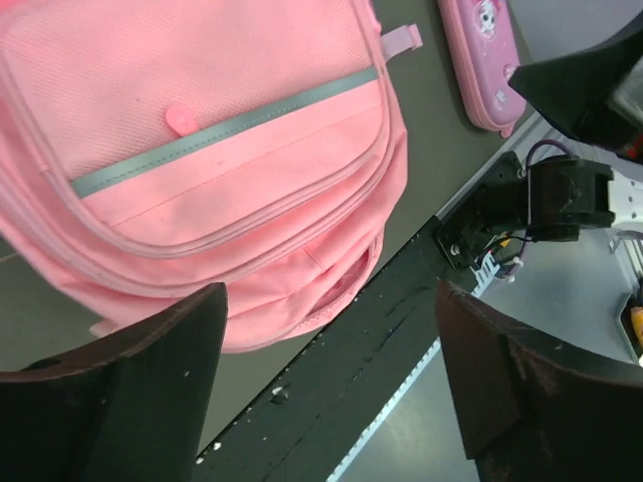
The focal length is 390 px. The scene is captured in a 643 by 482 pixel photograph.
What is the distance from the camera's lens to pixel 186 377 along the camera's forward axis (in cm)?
10.8

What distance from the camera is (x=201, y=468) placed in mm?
326

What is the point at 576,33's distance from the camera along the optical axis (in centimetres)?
59.4

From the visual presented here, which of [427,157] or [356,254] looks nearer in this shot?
[356,254]

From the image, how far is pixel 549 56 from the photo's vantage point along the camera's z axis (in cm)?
63.9

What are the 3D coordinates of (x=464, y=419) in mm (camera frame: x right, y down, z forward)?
(40, 52, 114)

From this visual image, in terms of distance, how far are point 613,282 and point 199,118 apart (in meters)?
0.778

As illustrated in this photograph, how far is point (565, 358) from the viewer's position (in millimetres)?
76

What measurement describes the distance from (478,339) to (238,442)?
30.6 centimetres

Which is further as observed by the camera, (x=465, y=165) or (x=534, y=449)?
(x=465, y=165)

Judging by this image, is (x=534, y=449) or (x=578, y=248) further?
(x=578, y=248)

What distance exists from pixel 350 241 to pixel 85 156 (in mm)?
174

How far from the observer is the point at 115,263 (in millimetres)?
215

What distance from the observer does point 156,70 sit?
21.3 cm

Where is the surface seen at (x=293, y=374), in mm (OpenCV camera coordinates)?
(-31, 126, 373)

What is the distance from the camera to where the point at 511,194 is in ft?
1.495

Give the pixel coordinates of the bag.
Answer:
(201,151)

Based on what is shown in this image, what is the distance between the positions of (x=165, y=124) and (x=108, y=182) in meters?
0.045
